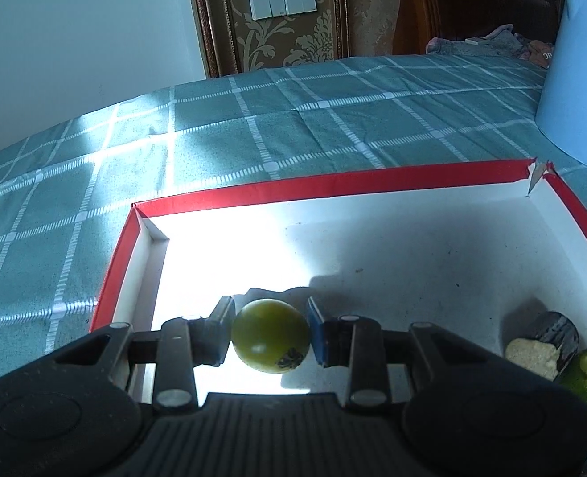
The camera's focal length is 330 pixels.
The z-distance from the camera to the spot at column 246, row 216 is 21.9 cm.
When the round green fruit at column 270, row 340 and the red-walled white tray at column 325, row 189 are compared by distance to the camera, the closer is the round green fruit.
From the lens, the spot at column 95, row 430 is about 4.5 cm away.
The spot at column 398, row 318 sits 17.4 cm from the camera.
